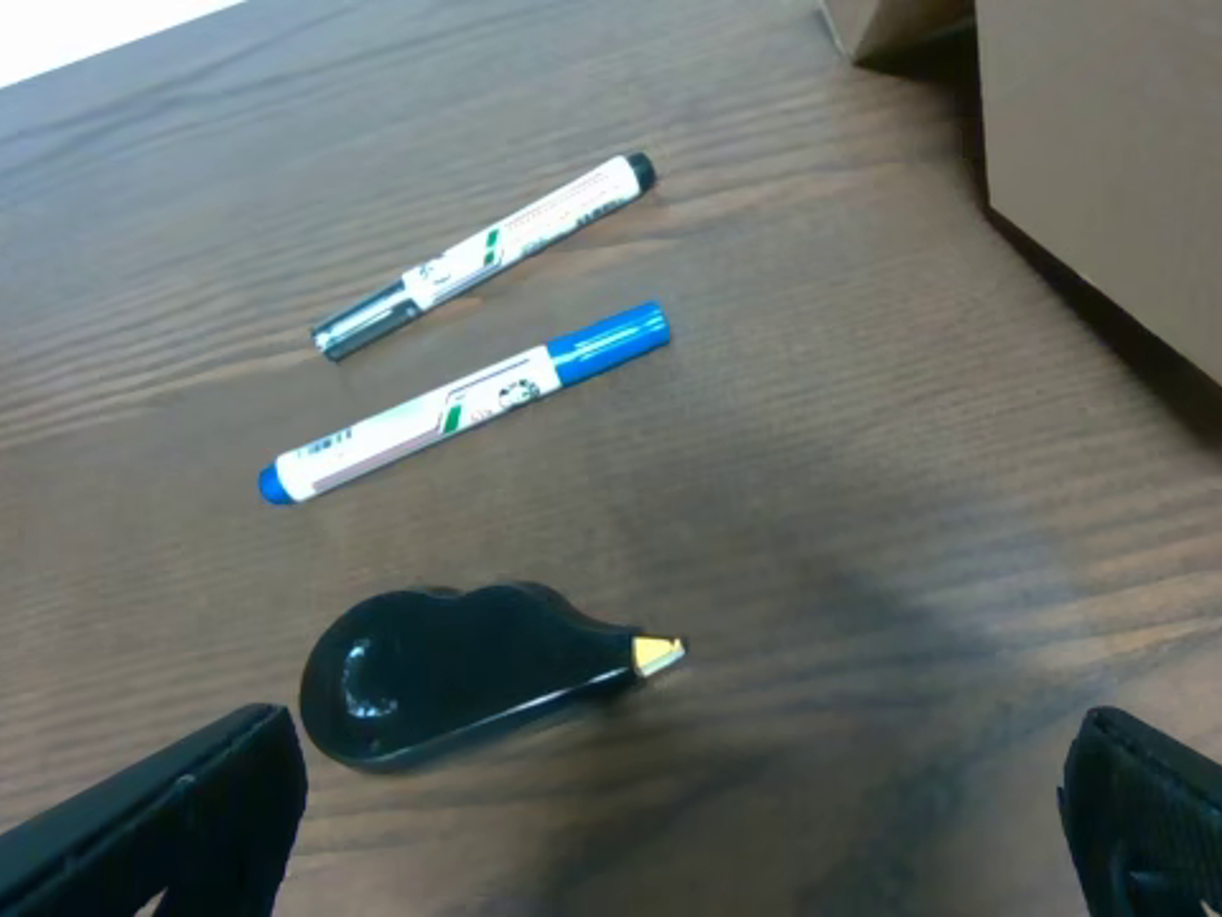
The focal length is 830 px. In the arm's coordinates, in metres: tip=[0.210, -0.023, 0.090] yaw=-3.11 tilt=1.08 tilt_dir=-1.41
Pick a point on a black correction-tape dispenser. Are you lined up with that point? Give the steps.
Black correction-tape dispenser: pixel (441, 666)
Spot straight below the gripper: (776, 883)
Offset right in the picture ~ -0.079 m
Offset up in the picture ~ 0.048 m
Picture right, in the arm's axes = (cos(yaw), sin(yaw)) = (cos(-3.11), sin(-3.11)) = (-1.000, -0.032)
Picture up, in the arm's axes = (-sin(yaw), cos(yaw)) = (0.032, -1.000)
Move = offset right * picture right + offset up * picture up = -0.079 * (-1.000, -0.032) + 0.048 * (0.032, -1.000) = (0.081, -0.045) m
New position = tip + move = (0.210, -0.023) + (0.081, -0.045) = (0.291, -0.068) m
Length of the move = sqrt(0.081**2 + (-0.045)**2) = 0.093 m
Lined up (within 0.02 m)? 0.093 >= 0.02, so no
